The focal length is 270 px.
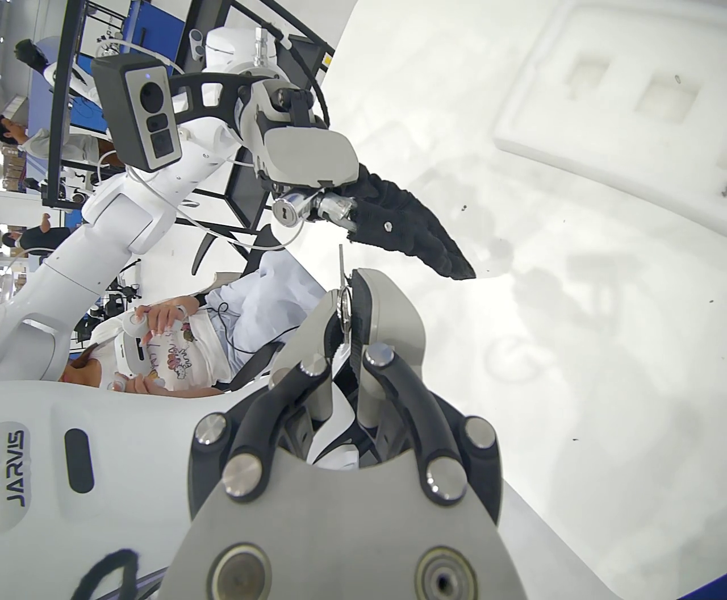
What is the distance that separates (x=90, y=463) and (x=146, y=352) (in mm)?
588

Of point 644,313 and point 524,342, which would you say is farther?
point 524,342

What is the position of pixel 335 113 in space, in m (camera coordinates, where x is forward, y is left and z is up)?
(0.601, 0.046, 0.390)

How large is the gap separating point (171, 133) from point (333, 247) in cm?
43.1

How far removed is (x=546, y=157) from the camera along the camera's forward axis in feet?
1.070

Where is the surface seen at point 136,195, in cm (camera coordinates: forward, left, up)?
(36.6, 30.6, 12.8)

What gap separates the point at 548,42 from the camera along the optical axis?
0.313 m

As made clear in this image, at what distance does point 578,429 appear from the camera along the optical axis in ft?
1.085

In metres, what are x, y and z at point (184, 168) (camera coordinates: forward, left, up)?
(0.344, 0.221, 0.154)

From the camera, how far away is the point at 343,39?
1.910 ft

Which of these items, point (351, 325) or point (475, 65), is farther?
point (475, 65)

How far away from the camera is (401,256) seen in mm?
501

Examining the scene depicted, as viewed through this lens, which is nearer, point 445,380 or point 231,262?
point 445,380

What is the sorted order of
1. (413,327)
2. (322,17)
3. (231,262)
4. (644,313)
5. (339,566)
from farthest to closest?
(231,262), (322,17), (644,313), (413,327), (339,566)

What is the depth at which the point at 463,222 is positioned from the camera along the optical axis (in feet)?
1.408

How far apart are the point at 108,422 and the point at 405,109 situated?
0.654 meters

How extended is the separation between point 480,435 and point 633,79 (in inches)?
17.36

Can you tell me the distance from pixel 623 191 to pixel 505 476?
0.418 m

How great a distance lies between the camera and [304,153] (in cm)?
16.2

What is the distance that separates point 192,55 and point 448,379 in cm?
126.7

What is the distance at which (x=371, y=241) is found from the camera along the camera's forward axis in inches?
7.14

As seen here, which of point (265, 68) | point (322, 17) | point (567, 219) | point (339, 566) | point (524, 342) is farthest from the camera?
point (322, 17)

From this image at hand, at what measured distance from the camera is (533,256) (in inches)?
14.45
